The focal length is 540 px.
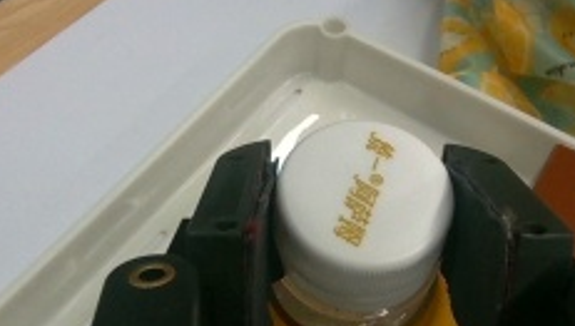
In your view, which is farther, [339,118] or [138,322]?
[339,118]

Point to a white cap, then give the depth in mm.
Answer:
[364,202], 91 mm

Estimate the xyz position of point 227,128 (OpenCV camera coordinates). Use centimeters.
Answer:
(-3.2, -1.9, 29.4)

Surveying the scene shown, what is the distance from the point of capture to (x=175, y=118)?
317 millimetres

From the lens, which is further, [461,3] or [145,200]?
[461,3]

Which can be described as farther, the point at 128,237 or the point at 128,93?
the point at 128,93

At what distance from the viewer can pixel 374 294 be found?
0.293 feet

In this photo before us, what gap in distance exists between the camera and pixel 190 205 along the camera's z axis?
278 mm

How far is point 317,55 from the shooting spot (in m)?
0.315

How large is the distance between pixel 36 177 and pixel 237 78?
0.121 m

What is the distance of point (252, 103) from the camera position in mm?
304

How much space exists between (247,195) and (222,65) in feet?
0.867

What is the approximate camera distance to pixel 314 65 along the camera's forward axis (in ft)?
1.053

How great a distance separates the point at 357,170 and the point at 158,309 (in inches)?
1.71

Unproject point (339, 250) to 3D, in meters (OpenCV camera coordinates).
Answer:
(0.008, 0.014, 0.086)

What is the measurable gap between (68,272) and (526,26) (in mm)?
252

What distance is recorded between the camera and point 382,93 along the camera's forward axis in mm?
311

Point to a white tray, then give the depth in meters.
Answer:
(307, 60), 0.319 meters

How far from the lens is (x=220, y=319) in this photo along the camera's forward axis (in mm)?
78
